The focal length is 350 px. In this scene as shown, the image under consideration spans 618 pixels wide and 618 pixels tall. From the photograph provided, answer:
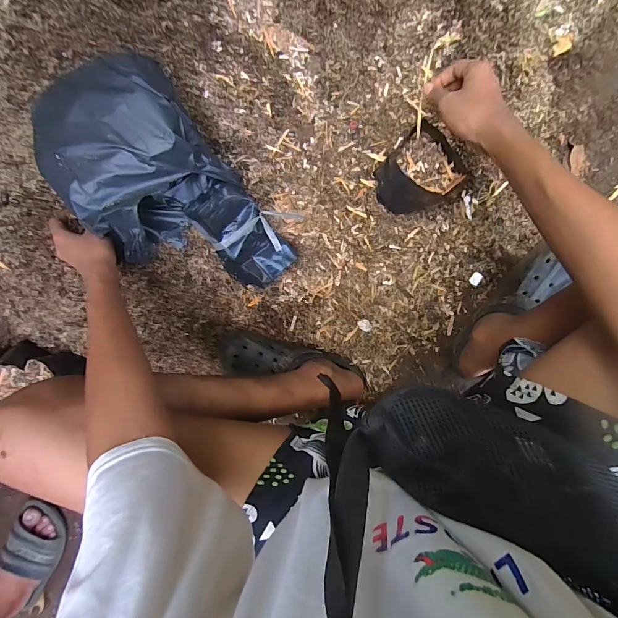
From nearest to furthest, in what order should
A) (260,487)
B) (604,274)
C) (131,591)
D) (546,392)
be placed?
(131,591)
(604,274)
(546,392)
(260,487)

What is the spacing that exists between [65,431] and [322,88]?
618mm

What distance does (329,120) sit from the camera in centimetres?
59.5

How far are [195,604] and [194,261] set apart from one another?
17.01 inches

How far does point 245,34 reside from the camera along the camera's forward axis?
558 mm

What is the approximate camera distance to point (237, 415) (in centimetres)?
45.8

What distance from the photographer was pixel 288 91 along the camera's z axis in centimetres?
59.3

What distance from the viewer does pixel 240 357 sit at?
1.926 feet

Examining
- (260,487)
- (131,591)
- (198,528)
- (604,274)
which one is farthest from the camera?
(260,487)

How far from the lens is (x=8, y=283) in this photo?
22.46 inches

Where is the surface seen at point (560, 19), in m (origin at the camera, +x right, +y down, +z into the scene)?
(0.381, -0.439, 0.528)

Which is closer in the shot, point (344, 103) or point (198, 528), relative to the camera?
point (198, 528)

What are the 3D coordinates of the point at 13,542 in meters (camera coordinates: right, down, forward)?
(-0.624, 0.495, 0.735)

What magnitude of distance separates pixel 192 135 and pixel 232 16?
0.254 m

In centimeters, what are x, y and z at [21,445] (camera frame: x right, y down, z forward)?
(-27.2, 12.9, 32.9)

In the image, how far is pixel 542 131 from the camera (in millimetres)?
546

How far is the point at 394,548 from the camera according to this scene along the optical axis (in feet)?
0.766

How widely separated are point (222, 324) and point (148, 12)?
48.1 centimetres

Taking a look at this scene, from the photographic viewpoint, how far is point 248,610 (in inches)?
8.72

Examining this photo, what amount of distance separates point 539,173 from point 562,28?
1.501 feet

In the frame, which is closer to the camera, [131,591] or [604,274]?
[131,591]

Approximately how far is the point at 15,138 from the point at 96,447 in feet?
1.485

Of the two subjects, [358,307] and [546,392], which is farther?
[358,307]
